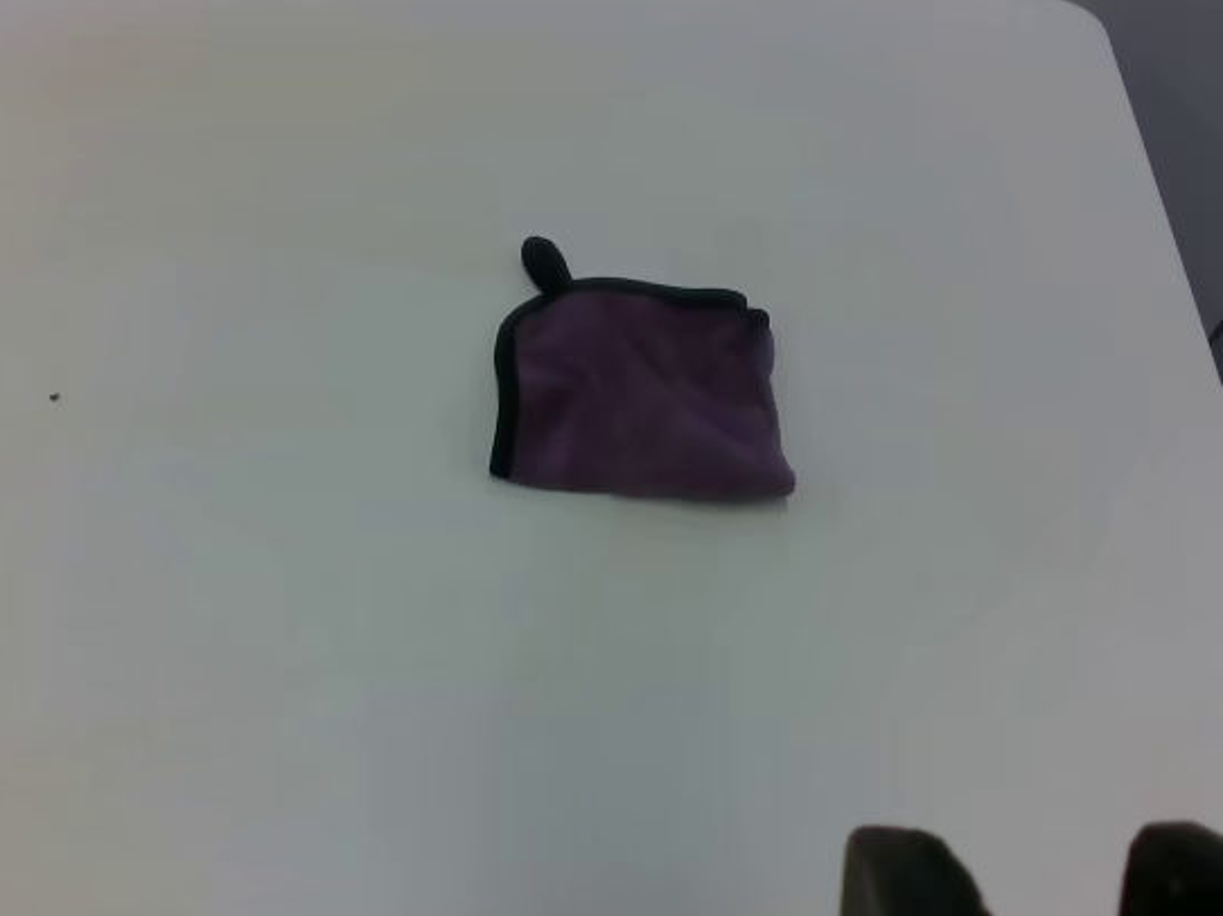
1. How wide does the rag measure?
Approx. 12 centimetres.
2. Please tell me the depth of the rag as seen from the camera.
Approx. 58 centimetres.
